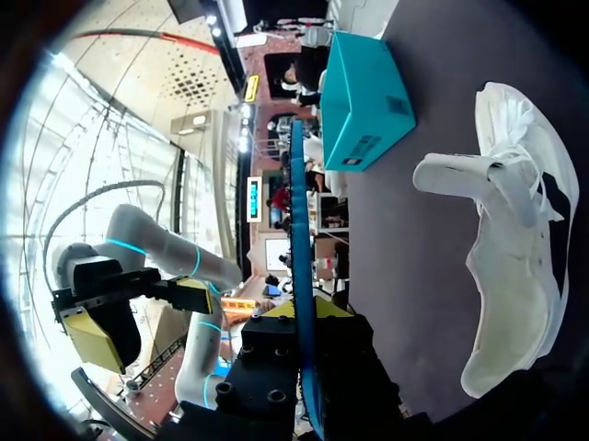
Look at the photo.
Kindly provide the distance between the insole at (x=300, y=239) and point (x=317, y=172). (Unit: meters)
2.927
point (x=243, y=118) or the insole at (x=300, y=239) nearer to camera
insole at (x=300, y=239)
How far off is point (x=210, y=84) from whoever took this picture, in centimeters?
425.1
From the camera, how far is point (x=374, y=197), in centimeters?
57.3
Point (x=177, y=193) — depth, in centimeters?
512.3
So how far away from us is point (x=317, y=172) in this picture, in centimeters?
288.7
